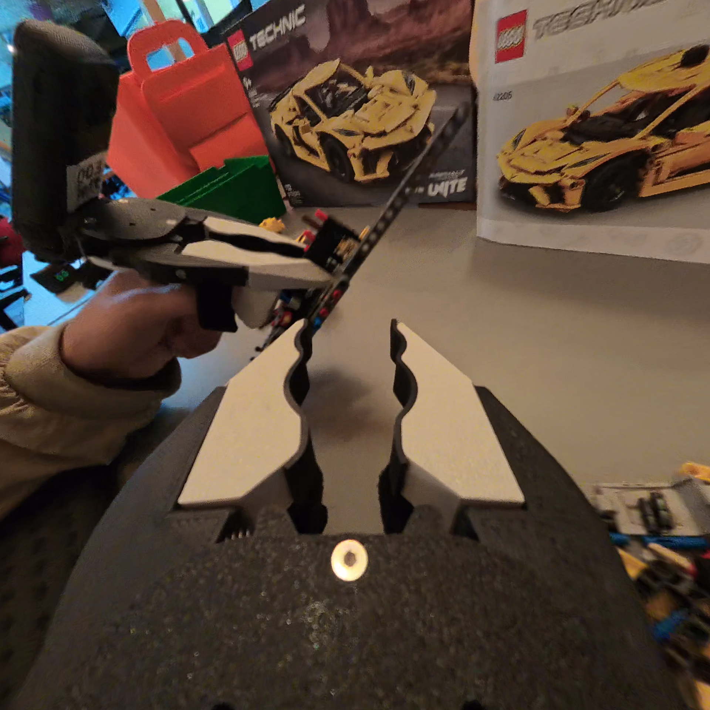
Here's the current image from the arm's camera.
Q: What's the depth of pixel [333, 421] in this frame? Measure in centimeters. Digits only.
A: 24.5
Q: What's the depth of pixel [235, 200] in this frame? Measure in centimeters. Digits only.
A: 53.9
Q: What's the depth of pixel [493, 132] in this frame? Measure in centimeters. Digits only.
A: 27.4
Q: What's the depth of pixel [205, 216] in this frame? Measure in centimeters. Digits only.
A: 23.0
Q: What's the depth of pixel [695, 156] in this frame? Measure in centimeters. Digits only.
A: 20.8
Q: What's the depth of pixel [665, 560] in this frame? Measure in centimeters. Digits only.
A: 13.2
